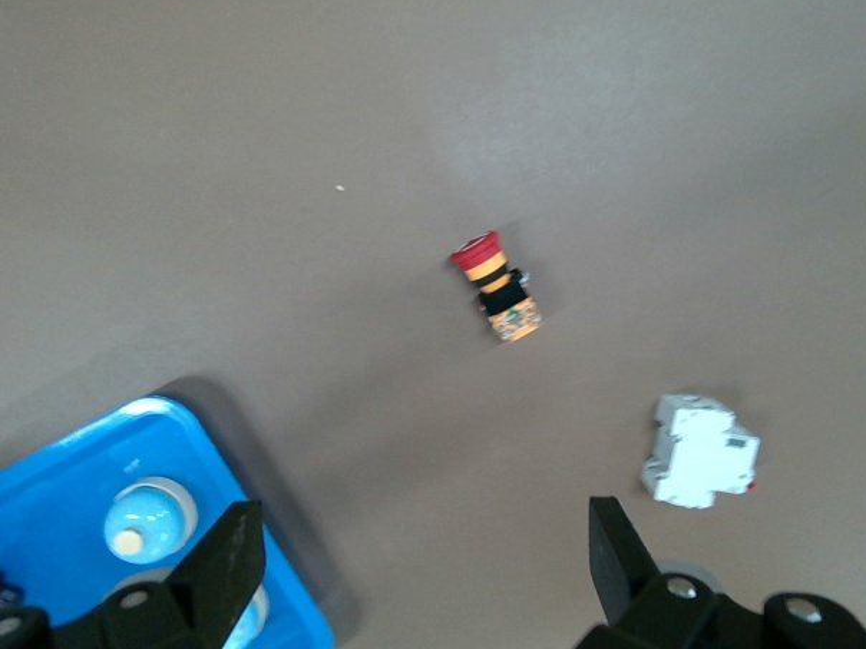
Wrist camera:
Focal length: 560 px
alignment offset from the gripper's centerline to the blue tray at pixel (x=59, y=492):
31.4 cm to the left; 12.3 cm down
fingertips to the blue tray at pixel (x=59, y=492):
43.4 cm
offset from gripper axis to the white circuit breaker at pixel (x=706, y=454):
19.6 cm to the right; 7.9 cm down
